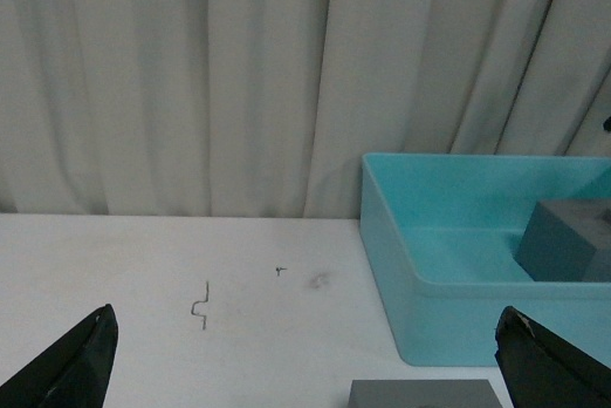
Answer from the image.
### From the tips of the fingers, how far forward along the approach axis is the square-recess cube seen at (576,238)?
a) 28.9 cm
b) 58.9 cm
a) 28.9 cm

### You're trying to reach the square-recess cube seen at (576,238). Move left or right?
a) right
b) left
a) right

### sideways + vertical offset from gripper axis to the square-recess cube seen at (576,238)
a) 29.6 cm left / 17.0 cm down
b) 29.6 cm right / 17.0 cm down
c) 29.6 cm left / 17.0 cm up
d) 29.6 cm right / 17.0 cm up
b) 29.6 cm right / 17.0 cm down

